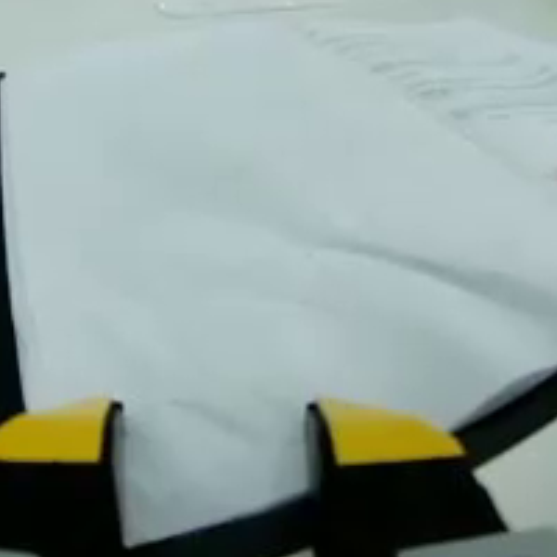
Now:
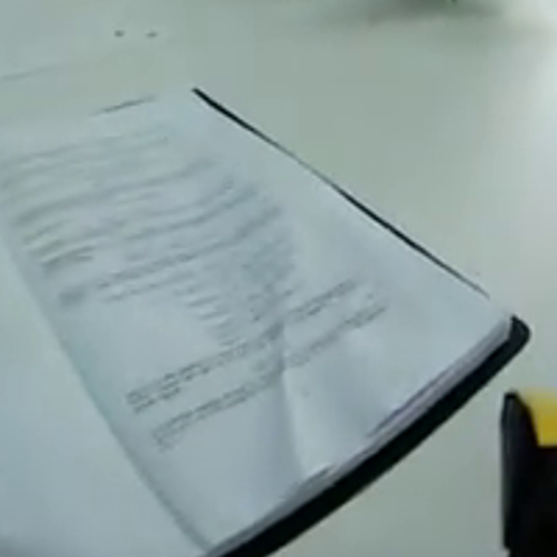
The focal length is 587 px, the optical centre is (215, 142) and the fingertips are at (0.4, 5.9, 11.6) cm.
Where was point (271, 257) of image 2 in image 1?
out of view
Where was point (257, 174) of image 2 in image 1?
out of view
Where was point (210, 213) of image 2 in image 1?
[544, 79]
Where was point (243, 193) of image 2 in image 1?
out of view
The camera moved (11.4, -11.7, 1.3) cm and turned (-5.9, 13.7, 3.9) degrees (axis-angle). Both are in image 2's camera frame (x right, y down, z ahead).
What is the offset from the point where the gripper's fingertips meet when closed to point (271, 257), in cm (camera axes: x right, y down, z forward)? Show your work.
In image 1: out of view, so can't triangulate
Estimated depth ≈ 29.0 cm
Right of the camera = (x - centre x) * depth / focal length = (271 - 215) * 29.0 / 587 = 2.8 cm
Down from the camera = (y - centre y) * depth / focal length = (257 - 142) * 29.0 / 587 = 5.7 cm
Offset = (right, down, depth) - fingertips = (2.8, 5.7, 29.0) - (0.4, 5.9, 11.6) = (2.4, -0.2, 17.4) cm
Between the fingers? no
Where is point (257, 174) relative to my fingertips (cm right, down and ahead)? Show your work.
In image 1: out of view, so can't triangulate
Estimated depth ≈ 35.8 cm
Right of the camera = (x - centre x) * depth / focal length = (257 - 215) * 35.8 / 587 = 2.6 cm
Down from the camera = (y - centre y) * depth / focal length = (174 - 142) * 35.8 / 587 = 2.0 cm
Offset = (right, down, depth) - fingertips = (2.6, 2.0, 35.8) - (0.4, 5.9, 11.6) = (2.2, -3.9, 24.2) cm
Between the fingers? no
